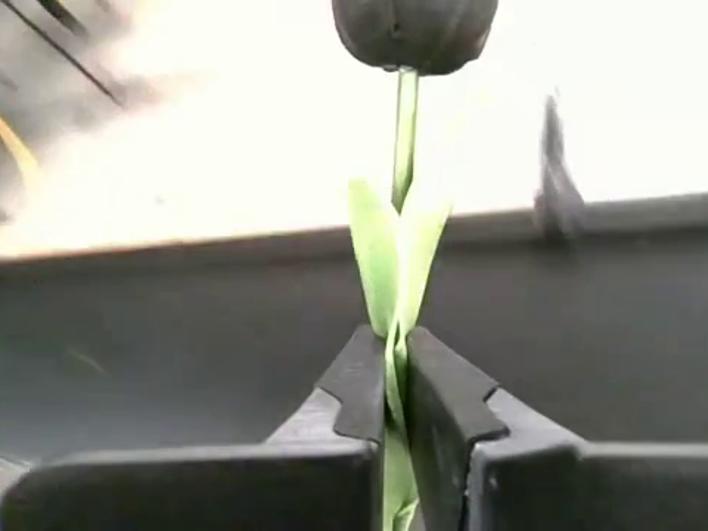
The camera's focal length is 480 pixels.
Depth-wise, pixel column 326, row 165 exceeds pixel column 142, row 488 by 1577 mm.
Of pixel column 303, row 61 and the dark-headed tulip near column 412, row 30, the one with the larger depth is pixel column 303, row 61.
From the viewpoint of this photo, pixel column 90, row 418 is 359 mm away.
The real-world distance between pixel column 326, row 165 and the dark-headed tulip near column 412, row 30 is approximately 1542 mm.
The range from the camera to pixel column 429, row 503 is 80 mm.
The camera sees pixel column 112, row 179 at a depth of 2078 mm.
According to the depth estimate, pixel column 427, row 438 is 79 mm from the camera.
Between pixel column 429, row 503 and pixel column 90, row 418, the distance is 357 mm.
